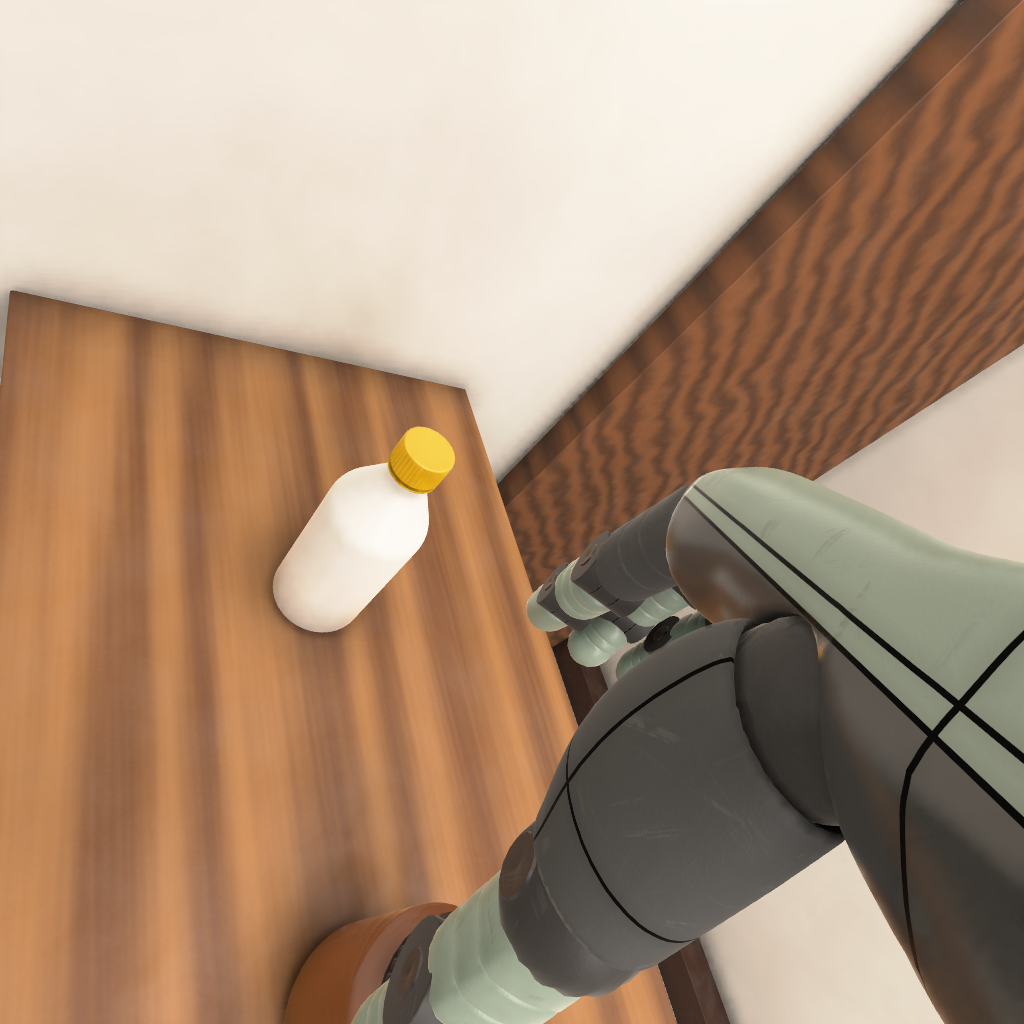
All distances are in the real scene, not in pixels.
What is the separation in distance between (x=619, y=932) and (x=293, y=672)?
14.51 inches

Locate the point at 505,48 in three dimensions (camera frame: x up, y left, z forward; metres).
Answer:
(0.307, 0.004, 0.415)

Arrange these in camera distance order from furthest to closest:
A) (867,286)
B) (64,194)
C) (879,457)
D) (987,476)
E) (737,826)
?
1. (879,457)
2. (987,476)
3. (867,286)
4. (64,194)
5. (737,826)

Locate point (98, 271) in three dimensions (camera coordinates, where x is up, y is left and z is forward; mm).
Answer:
(178, 306, 465)

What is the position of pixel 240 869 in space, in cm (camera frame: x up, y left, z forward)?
(-19.7, 15.0, 34.7)

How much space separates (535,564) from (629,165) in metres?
0.696

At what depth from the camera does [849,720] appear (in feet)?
0.236

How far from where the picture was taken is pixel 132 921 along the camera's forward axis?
0.310 meters

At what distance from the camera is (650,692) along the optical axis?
0.094 m

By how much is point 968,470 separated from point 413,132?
994 millimetres

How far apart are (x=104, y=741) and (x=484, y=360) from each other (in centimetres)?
47.8

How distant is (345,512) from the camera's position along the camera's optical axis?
364 millimetres

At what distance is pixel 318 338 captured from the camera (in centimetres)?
58.1

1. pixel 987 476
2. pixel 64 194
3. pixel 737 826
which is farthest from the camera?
pixel 987 476

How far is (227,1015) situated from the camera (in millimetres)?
311

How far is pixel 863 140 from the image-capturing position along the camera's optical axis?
0.525 m

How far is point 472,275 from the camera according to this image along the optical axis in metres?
0.570

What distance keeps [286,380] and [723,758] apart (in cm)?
54.9

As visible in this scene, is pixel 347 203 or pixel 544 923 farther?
pixel 347 203

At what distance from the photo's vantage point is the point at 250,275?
50.4 cm

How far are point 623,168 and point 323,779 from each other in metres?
0.515

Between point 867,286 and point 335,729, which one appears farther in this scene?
point 867,286

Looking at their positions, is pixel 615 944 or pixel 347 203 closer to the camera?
pixel 615 944
